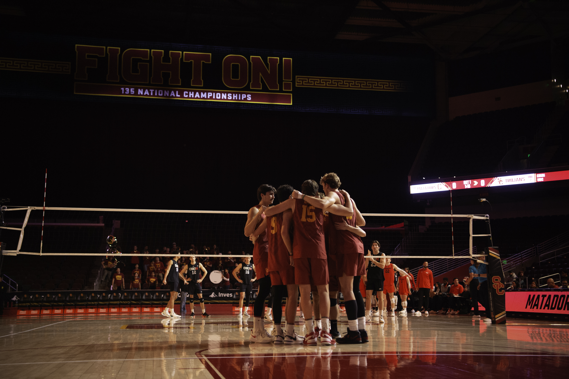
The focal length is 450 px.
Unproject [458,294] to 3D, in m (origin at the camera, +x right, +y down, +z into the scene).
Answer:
(5.59, 3.36, 14.44)

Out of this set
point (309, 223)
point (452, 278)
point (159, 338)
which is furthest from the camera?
point (452, 278)

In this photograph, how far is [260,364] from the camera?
376 centimetres

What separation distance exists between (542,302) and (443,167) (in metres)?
12.7

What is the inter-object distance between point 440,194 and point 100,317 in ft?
52.8

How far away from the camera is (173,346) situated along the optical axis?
511 centimetres

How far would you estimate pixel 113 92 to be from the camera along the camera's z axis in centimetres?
1800

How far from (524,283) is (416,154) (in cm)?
863

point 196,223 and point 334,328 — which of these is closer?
point 334,328

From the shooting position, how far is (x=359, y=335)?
510 centimetres

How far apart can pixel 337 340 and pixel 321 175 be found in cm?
1617

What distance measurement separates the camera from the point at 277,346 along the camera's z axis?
491 centimetres

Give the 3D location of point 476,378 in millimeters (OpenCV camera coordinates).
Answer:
(1352, 1331, 3162)

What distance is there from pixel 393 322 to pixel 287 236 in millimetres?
5229

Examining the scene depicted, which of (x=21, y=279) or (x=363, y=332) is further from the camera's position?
(x=21, y=279)

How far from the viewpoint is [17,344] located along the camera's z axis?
5.52 metres

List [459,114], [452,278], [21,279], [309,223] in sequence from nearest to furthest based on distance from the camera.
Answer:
[309,223] → [21,279] → [452,278] → [459,114]

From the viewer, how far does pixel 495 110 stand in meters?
23.8

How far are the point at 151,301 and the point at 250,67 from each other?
10.2 meters

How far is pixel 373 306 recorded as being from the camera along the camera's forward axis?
1611cm

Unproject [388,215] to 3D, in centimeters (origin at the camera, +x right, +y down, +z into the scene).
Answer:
(213, 53, 922)

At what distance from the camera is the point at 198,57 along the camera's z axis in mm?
18844

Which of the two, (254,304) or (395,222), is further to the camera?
(395,222)
